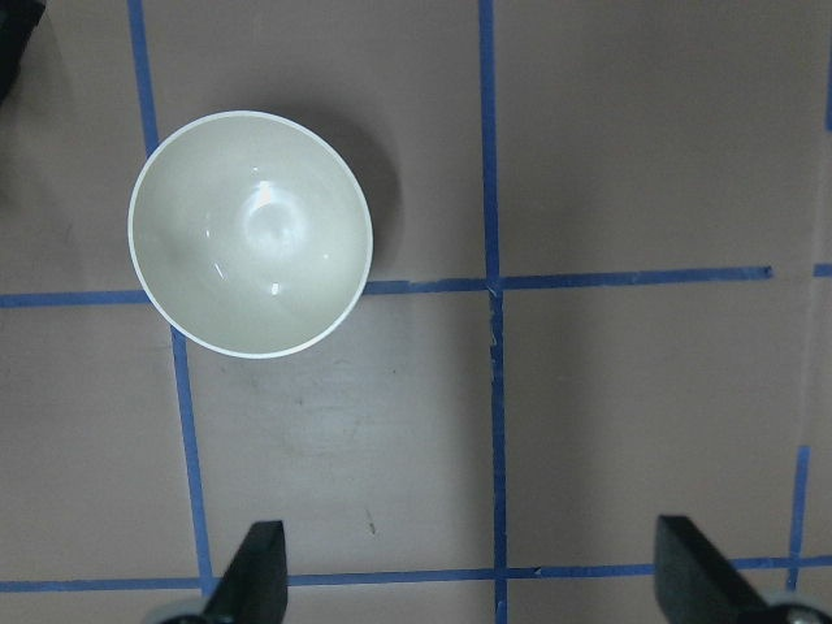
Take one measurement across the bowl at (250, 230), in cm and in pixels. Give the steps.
Physical size ≈ 15.5 cm
Edges: (250, 112), (250, 356)
Apparent size = 356 − 112 = 244 px
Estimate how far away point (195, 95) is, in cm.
42.6
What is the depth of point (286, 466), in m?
0.480
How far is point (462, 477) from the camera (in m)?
0.481
